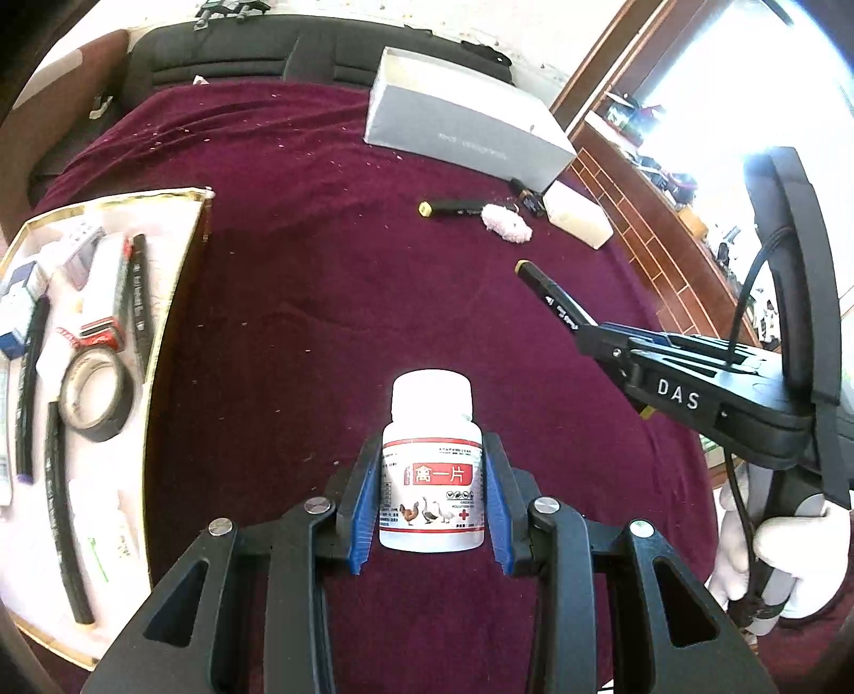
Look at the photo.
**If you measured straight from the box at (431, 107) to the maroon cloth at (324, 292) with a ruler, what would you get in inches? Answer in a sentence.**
It comes to 10.6 inches.

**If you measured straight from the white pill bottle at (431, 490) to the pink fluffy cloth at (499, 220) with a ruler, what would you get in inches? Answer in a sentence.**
It comes to 11.5 inches.

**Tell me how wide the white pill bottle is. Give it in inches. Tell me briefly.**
About 1.3 inches.

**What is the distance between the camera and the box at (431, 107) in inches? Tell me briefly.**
11.7 inches, roughly.

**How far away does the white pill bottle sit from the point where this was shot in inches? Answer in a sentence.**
It's 3.6 inches away.

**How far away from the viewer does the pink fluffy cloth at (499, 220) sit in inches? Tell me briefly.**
Depth: 12.1 inches.

